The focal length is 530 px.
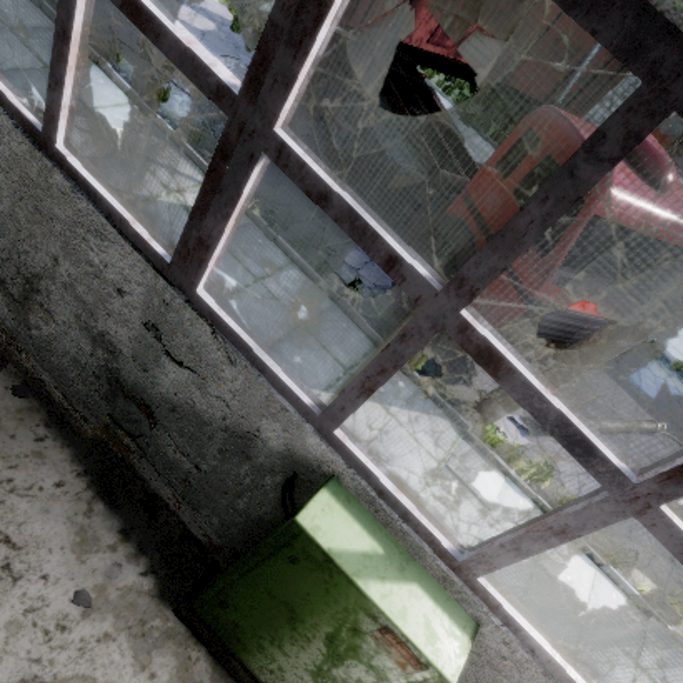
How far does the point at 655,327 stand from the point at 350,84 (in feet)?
26.6

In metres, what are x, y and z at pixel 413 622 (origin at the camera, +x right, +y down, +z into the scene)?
(0.44, 1.72, 3.11)

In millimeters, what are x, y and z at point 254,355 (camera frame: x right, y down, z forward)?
(-597, 113, 3523)

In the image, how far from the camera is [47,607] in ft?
13.4

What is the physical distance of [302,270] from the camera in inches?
365

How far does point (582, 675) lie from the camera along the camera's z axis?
10.8 ft

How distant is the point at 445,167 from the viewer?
11148 mm

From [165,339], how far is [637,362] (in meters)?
13.7

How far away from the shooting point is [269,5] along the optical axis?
577 inches

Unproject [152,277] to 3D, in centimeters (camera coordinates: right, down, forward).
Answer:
(-132, -43, 366)

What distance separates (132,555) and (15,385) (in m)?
2.15

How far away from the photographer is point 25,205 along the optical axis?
13.3 ft

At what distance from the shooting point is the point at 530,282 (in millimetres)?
7646

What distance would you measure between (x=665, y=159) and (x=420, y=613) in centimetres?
721

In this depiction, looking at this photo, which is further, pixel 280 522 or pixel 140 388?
pixel 140 388

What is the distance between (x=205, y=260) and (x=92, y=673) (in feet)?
11.7

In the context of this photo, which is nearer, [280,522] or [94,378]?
[280,522]

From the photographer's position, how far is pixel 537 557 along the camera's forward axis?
7.99 metres

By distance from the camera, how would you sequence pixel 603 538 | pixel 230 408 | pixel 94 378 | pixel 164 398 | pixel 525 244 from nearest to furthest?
pixel 525 244 < pixel 230 408 < pixel 164 398 < pixel 94 378 < pixel 603 538

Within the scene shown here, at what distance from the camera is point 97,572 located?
447 centimetres

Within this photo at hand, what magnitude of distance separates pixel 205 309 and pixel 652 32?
2580 millimetres

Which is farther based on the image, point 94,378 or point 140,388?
point 94,378

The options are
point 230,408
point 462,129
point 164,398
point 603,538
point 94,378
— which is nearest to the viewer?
point 230,408
